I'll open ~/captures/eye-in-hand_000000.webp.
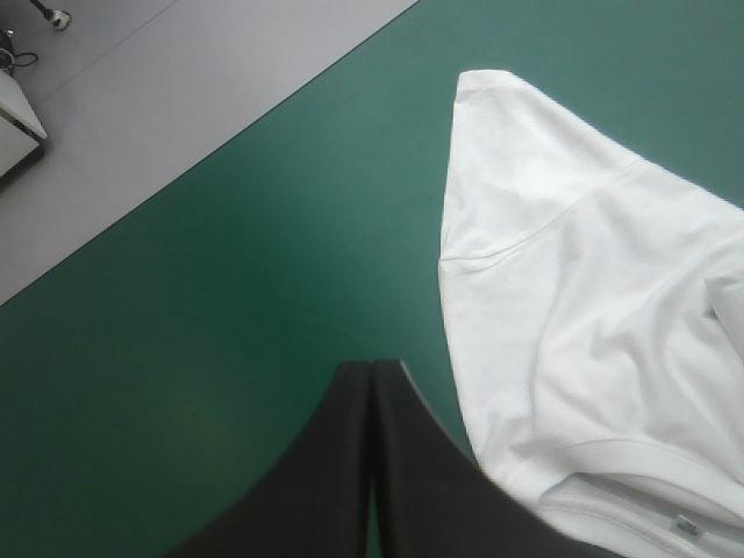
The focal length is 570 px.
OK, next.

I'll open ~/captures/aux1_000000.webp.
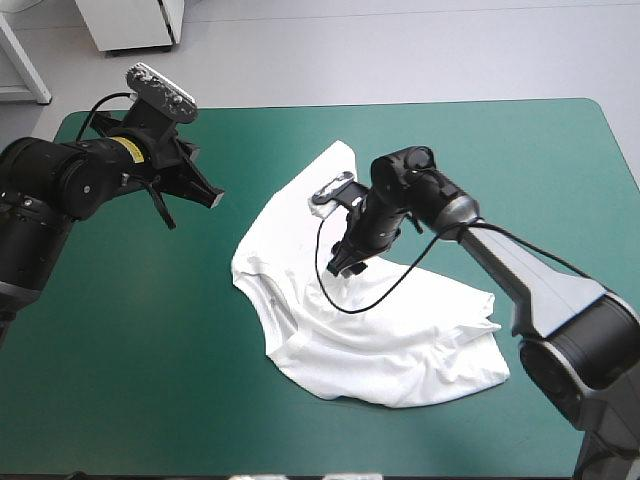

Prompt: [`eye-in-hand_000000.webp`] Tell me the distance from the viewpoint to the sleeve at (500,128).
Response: 19.6 in

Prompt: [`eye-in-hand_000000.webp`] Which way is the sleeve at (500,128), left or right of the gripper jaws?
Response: Right

